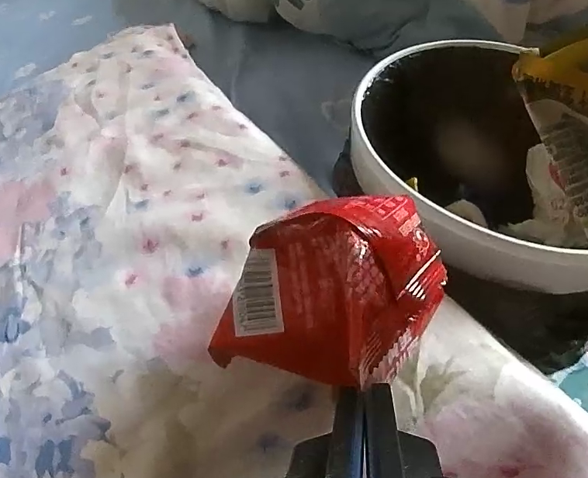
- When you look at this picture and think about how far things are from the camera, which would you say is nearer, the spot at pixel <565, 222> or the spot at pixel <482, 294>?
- the spot at pixel <482, 294>
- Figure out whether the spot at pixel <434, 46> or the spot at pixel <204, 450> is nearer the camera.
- the spot at pixel <204, 450>
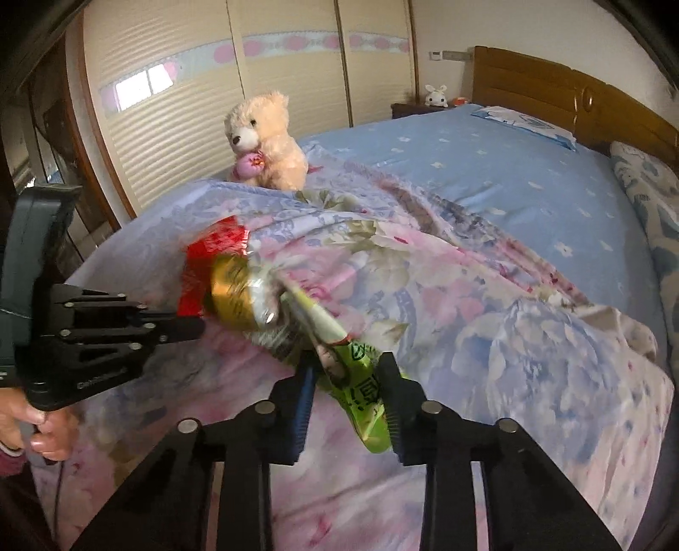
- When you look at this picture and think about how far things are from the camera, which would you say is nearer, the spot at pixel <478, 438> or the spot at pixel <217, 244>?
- the spot at pixel <478, 438>
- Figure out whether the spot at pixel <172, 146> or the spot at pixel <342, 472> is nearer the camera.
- the spot at pixel <342, 472>
